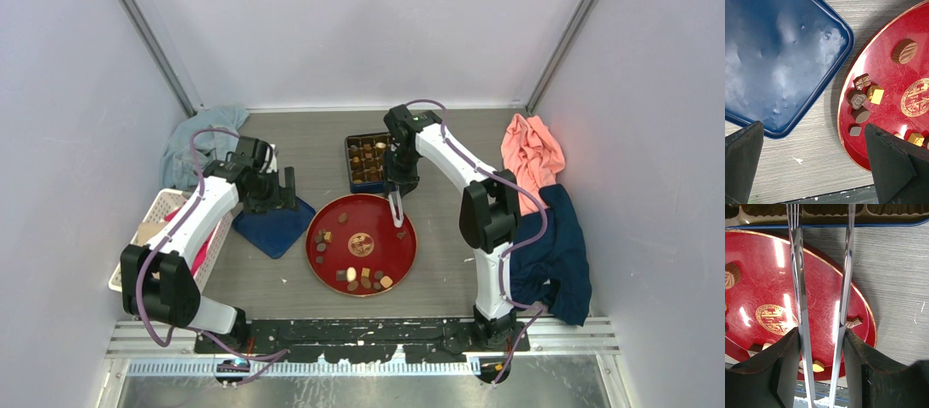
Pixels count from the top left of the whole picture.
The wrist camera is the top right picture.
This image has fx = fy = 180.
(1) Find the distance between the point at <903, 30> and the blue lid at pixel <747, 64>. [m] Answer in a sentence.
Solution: The actual distance between the point at <903, 30> and the blue lid at pixel <747, 64> is close to 0.211 m.
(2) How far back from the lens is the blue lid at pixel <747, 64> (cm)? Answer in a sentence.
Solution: The camera sees the blue lid at pixel <747, 64> at a depth of 22.0 cm.
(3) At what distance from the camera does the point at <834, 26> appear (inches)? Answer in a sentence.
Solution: From where the picture was taken, the point at <834, 26> is about 9.0 in away.
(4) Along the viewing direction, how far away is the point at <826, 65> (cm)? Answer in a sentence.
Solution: From where the picture was taken, the point at <826, 65> is about 24.8 cm away.
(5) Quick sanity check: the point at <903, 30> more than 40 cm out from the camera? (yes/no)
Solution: no
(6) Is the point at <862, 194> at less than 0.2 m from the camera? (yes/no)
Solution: no
